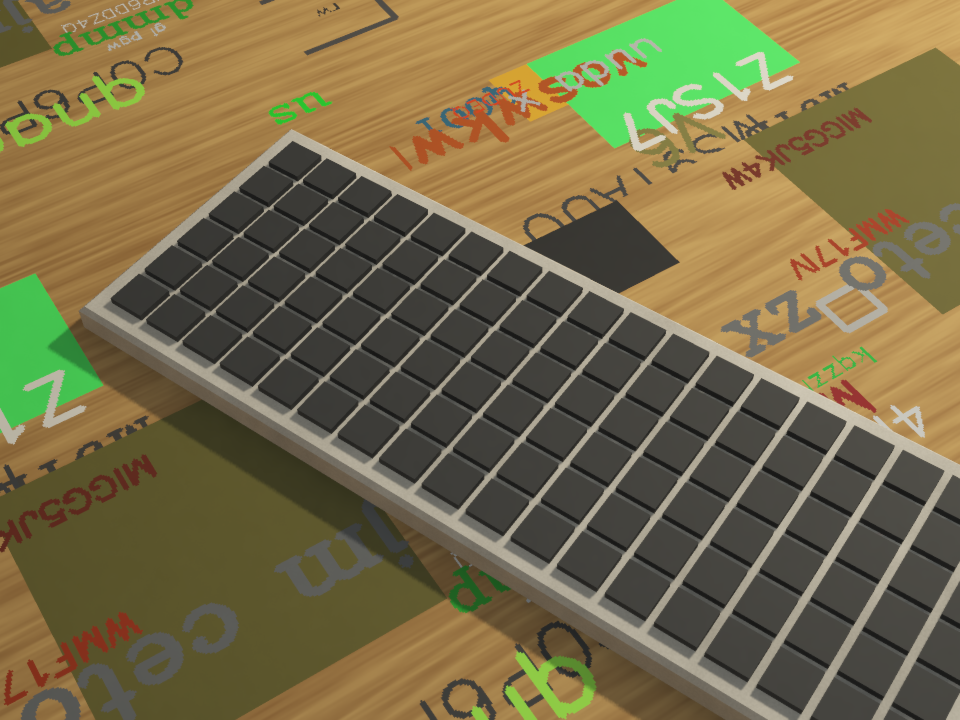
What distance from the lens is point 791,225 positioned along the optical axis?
0.59 m

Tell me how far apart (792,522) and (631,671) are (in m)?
0.08

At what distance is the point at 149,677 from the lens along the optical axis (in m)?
0.46

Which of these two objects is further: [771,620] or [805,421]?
[805,421]

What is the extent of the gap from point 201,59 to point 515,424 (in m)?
0.27

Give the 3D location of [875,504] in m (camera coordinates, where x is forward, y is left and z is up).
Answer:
(0.482, -0.138, -0.050)

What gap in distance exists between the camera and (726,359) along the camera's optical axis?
527mm

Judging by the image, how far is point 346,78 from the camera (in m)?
0.65

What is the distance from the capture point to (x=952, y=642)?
0.45 meters

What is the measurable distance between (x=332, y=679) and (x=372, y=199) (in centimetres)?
21.0

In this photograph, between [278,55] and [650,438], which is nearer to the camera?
[650,438]

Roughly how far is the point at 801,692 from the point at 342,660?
150 mm

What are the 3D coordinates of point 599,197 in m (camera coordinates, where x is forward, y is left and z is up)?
(0.602, -0.052, 0.071)

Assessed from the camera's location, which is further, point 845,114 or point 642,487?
point 845,114

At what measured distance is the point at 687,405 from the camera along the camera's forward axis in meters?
0.51

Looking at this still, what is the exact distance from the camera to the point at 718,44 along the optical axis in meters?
0.67

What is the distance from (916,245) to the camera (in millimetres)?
584

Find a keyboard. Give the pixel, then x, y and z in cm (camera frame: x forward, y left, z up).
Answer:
(563, 440), at (50.0, -3.0, -2.9)
